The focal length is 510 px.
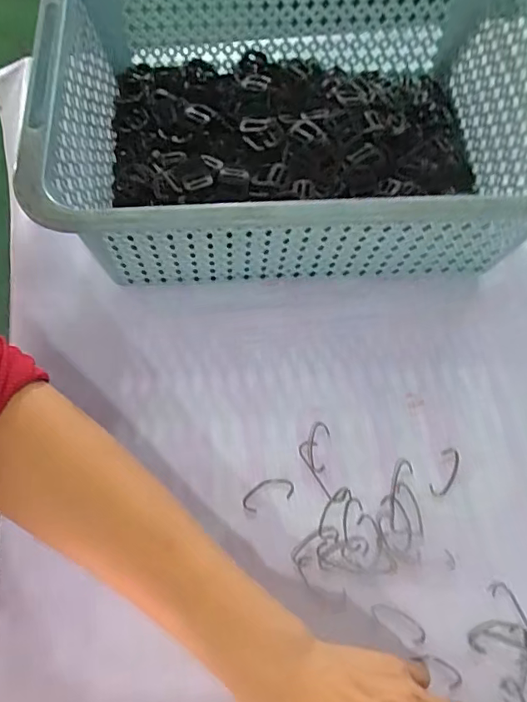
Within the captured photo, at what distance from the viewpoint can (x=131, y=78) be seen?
47.5 centimetres

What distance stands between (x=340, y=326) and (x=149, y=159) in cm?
21.7

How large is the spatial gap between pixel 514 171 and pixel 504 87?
0.248 ft

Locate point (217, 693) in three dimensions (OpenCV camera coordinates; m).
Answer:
(-0.029, 0.216, 0.300)

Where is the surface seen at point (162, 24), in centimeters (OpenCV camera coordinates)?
(-9.1, -28.6, 47.1)

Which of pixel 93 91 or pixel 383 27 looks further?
pixel 383 27

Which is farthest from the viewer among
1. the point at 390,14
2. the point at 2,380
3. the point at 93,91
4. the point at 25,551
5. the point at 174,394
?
the point at 390,14

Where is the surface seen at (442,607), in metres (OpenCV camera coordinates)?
(0.117, 0.170, 0.329)

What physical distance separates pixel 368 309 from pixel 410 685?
0.876ft

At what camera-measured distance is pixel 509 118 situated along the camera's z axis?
0.43m

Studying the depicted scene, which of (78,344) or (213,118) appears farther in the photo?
(213,118)

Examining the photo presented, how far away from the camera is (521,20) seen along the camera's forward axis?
0.42m

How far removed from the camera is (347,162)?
0.45 metres

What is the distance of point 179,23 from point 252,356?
12.10 inches

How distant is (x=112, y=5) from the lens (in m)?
0.45

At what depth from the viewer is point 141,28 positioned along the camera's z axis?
18.68 inches

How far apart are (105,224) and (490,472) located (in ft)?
1.04

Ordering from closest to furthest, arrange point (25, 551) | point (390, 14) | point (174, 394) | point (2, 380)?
point (2, 380) → point (25, 551) → point (174, 394) → point (390, 14)

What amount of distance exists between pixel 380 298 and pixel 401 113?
175mm

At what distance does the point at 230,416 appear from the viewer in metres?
0.38

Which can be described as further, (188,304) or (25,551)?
(188,304)

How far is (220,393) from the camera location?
15.42 inches

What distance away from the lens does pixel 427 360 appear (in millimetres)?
408
